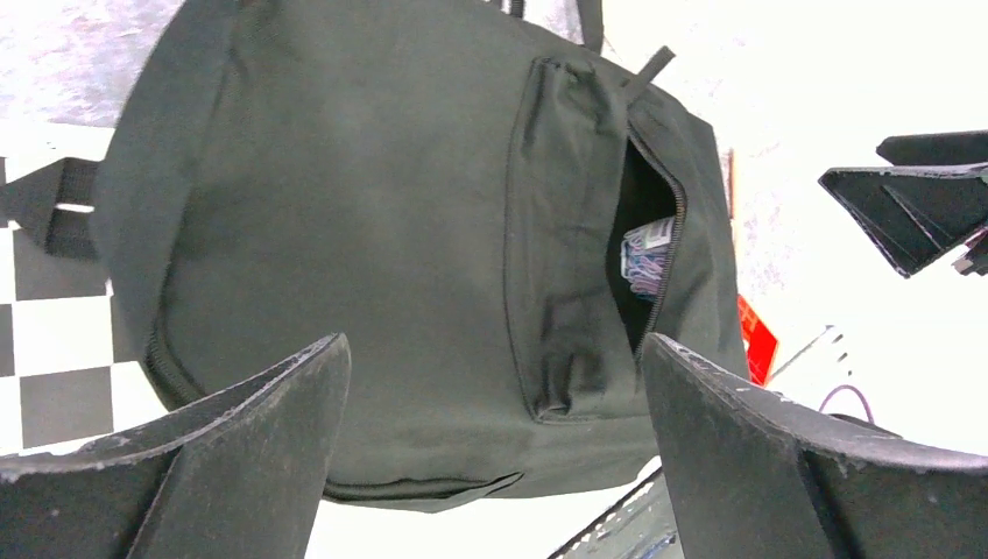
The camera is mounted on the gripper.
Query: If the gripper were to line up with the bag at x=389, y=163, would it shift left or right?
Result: left
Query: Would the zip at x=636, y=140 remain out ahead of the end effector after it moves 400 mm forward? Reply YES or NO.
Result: NO
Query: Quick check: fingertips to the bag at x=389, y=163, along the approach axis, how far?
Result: 144 mm
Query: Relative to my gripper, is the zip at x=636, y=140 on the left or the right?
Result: right
